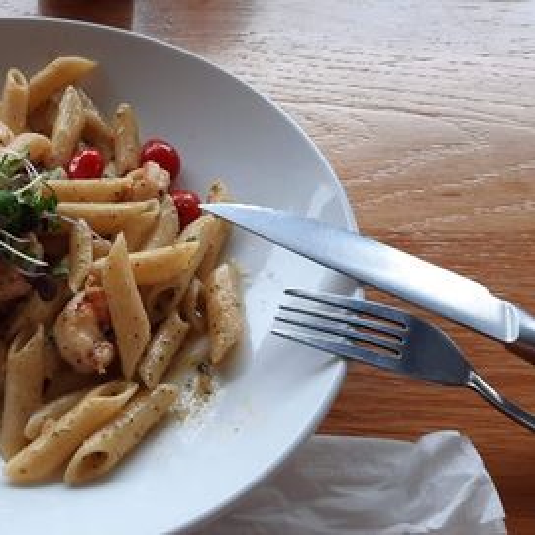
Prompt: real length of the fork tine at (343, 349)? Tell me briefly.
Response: close to 46 mm

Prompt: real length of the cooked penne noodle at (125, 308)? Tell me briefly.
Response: close to 51 mm

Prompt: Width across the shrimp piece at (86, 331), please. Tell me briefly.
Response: My estimate is 18 mm.

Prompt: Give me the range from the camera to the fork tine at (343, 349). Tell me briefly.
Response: It's 593 mm away.

